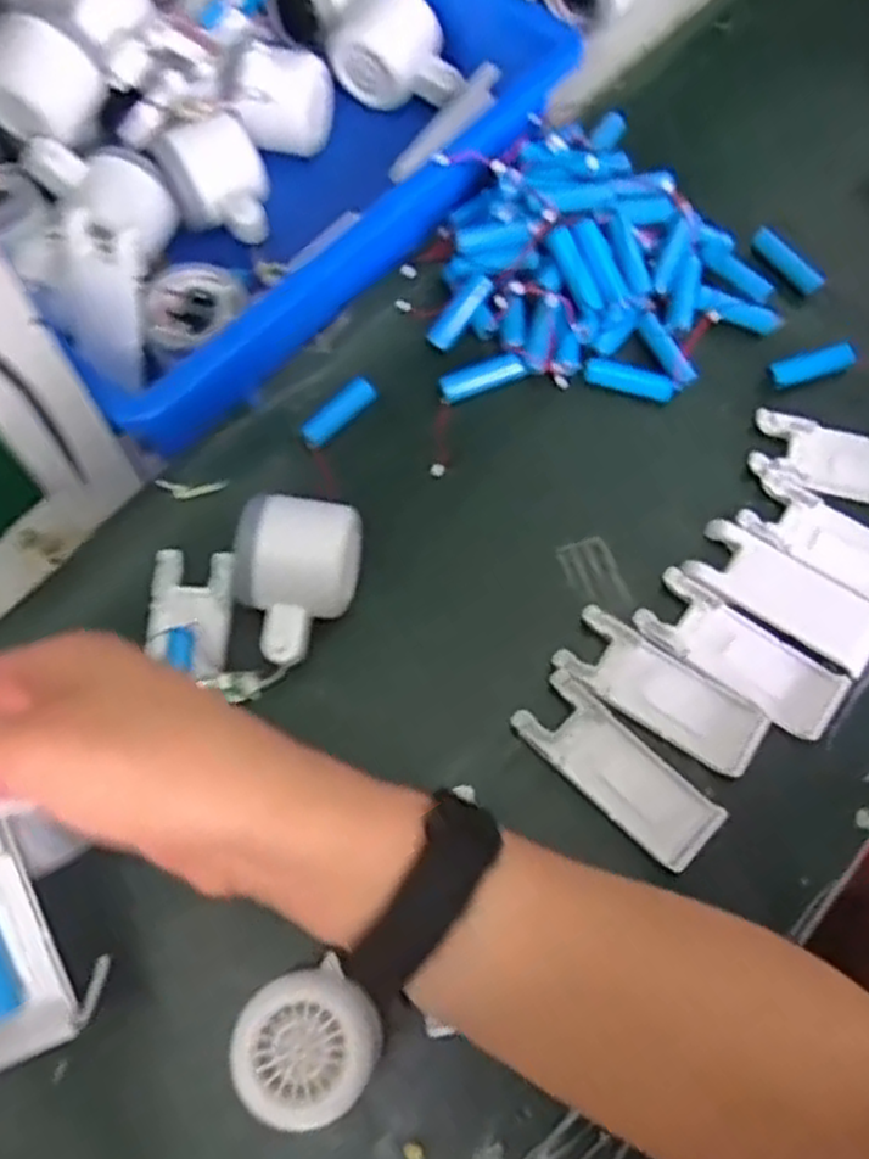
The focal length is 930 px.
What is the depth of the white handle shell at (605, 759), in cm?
45.6
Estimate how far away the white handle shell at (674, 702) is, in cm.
47.0
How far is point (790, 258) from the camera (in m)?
0.56
